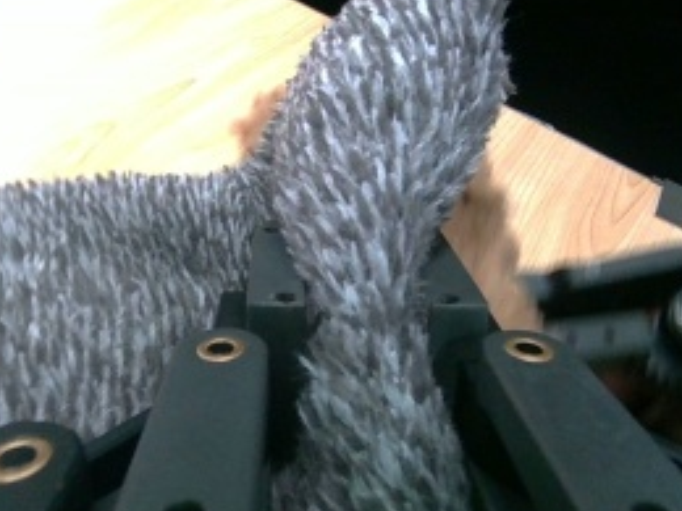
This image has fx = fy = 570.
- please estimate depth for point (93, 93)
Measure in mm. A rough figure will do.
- About 353 millimetres
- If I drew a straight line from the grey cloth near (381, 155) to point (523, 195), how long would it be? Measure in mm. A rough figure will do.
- About 300 millimetres
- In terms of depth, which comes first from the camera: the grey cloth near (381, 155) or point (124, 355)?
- The grey cloth near (381, 155)
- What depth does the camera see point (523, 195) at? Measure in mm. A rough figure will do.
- About 374 millimetres
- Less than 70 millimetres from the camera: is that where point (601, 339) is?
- No
